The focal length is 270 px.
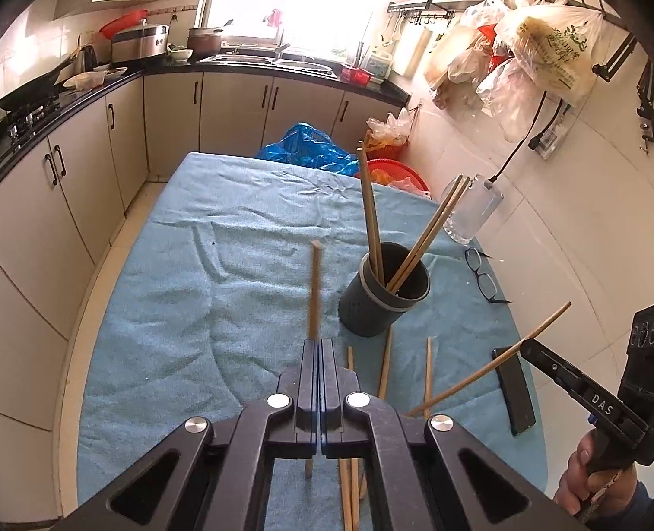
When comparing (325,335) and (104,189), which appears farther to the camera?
(104,189)

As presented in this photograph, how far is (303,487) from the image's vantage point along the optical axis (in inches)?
7.65

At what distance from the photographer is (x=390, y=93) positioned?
1234 mm

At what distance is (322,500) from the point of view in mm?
187

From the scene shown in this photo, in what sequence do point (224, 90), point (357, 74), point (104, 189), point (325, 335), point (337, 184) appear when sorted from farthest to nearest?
point (357, 74) > point (224, 90) > point (104, 189) > point (337, 184) > point (325, 335)

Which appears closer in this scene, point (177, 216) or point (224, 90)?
point (177, 216)

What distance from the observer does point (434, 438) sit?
0.060 metres

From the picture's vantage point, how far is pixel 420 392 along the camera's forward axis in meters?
0.302

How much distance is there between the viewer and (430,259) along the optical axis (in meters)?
0.477

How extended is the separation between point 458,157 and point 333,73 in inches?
35.05

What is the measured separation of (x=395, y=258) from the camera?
0.314 m

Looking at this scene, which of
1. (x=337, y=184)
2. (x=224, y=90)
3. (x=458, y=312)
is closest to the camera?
(x=458, y=312)

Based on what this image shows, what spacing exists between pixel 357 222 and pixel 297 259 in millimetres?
154

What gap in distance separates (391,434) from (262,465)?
0.125 ft

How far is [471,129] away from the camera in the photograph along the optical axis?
2.500 ft

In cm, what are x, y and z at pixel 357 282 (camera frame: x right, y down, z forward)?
(3.4, 2.0, 29.7)

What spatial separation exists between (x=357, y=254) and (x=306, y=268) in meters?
0.095

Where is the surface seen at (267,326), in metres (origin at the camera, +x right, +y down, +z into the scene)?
(-0.070, 0.072, 0.302)

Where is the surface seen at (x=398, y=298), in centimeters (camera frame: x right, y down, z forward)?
(7.2, 3.3, 26.0)

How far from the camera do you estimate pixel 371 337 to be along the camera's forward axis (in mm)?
335

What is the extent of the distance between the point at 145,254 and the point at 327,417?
345mm

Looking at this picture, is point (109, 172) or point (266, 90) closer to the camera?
point (109, 172)

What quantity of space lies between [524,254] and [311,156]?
71.2 centimetres
